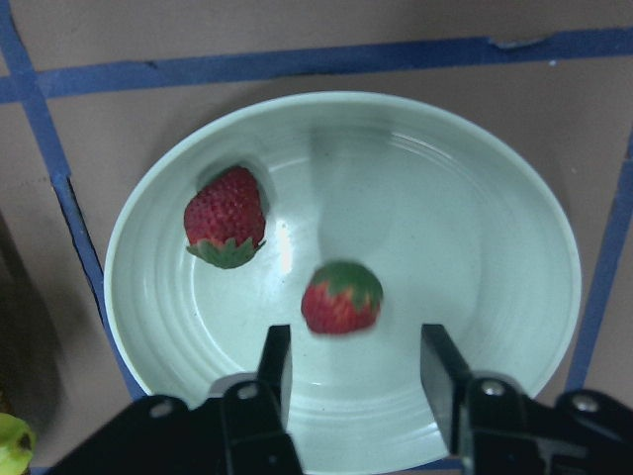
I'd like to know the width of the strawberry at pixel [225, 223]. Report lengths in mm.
29
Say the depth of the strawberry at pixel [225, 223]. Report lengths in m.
0.166
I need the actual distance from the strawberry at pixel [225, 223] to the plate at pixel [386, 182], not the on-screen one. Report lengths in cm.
6.5
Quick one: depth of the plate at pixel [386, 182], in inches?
7.2
